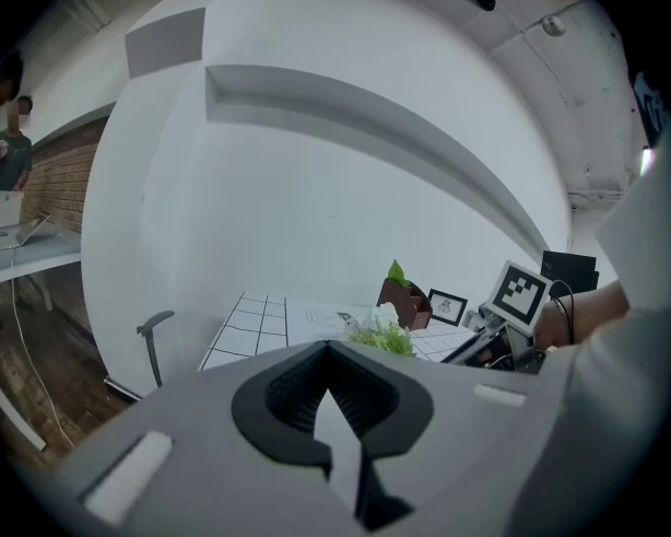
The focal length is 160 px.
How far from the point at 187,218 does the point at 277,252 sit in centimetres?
36.1

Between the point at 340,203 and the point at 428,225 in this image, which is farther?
the point at 428,225

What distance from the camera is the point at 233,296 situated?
1.793 ft

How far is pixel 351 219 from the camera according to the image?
0.593m

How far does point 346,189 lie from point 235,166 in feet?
1.340

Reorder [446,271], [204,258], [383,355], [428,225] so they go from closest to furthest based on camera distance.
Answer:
1. [383,355]
2. [204,258]
3. [428,225]
4. [446,271]

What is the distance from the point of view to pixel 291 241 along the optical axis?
56.0 centimetres

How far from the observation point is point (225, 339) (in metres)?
0.224

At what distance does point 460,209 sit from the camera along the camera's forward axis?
2.320 ft

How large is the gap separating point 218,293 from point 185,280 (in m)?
0.144

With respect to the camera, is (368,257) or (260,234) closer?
(260,234)

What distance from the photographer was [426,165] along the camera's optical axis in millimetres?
616

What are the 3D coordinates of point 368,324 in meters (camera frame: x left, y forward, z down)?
(-0.053, 0.252, 0.088)

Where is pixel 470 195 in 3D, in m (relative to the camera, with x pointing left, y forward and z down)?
(-0.735, 0.709, -0.390)

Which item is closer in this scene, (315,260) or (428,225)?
(315,260)

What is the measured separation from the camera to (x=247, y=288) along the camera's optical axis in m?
0.554

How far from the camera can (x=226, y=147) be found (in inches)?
17.04

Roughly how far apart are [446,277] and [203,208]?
1.111 metres

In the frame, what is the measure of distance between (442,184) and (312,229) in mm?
648

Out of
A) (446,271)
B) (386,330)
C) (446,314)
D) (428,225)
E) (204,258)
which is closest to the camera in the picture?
(386,330)

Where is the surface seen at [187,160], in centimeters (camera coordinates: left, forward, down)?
(50.1, 37.3, -36.8)

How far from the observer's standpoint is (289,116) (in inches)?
17.97

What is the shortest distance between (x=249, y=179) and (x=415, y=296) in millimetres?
680
